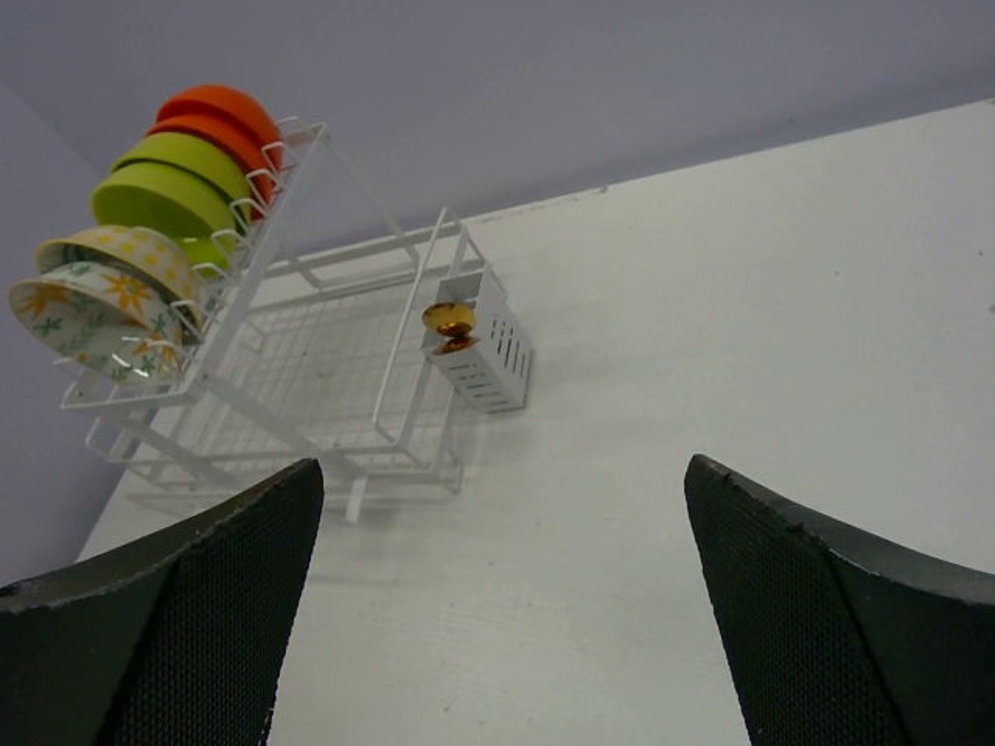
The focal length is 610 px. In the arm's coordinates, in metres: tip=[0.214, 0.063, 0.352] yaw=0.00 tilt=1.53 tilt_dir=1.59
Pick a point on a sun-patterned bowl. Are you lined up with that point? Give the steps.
Sun-patterned bowl: at (140, 252)
Where the gripper would land if lowered straight down: (733, 697)
Offset right in the picture ≈ -0.302 m
Offset up in the picture ≈ 0.258 m
Picture right, in the arm's axes = (cos(yaw), sin(yaw)) = (cos(0.00), sin(0.00)) = (1.000, 0.000)
Picture up, in the arm's axes = (-sin(yaw), cos(yaw)) = (0.000, 1.000)
Move = offset right × picture right + offset up × picture up = -0.302 × (1.000, 0.000) + 0.258 × (0.000, 1.000) = (-0.302, 0.258) m
Goal = tip + move = (0.214, 0.063) + (-0.302, 0.258) = (-0.088, 0.321) m
Distance to move = √((-0.302)² + 0.258²) = 0.397 m
Lined up (within 0.02 m)? 0.397 ≥ 0.02, so no
